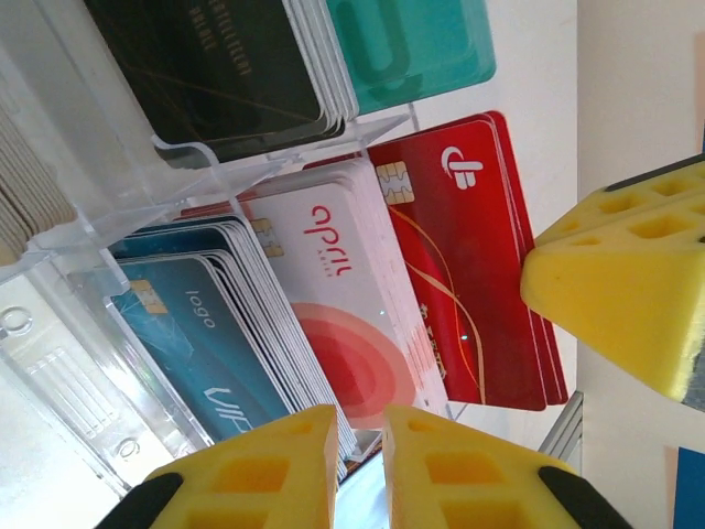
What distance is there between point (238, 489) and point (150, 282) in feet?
0.204

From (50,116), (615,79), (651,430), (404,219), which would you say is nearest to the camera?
(404,219)

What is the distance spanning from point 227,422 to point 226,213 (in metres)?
0.070

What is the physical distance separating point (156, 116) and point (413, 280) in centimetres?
8.0

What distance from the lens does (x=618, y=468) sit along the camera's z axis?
664mm

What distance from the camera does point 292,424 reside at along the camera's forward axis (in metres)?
0.081

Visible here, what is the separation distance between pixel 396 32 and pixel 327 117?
24mm

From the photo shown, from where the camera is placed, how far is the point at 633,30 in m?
0.516

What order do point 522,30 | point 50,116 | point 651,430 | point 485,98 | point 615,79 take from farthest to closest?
point 651,430 > point 615,79 > point 522,30 > point 485,98 > point 50,116

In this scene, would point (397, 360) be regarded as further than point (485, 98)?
No

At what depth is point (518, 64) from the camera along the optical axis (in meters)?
0.393

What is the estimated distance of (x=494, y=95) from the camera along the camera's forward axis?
14.29 inches

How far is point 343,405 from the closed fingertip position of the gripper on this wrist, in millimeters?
48

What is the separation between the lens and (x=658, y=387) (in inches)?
3.51

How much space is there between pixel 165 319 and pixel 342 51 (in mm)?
81

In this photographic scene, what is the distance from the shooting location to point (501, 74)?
370 mm

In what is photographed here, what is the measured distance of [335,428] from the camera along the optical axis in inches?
3.53

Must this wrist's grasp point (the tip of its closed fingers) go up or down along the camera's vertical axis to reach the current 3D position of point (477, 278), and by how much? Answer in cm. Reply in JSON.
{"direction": "up", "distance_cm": 3.1}

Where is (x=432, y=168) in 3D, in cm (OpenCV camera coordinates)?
(1.9, -2.3, 10.5)

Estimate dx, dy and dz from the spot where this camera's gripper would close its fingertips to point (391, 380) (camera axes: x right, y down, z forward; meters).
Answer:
(0.010, 0.000, 0.035)

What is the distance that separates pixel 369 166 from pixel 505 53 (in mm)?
338

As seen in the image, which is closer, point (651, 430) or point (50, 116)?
point (50, 116)

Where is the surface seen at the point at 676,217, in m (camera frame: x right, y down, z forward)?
(0.072, -0.010, 0.095)

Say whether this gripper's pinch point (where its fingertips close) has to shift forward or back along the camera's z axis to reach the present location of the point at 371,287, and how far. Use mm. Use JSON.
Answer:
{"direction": "forward", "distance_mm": 19}

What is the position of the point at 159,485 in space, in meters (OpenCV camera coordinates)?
(-0.028, 0.031, 0.061)

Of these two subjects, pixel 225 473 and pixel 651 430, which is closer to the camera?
pixel 225 473

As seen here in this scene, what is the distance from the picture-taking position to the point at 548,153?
18.52 inches
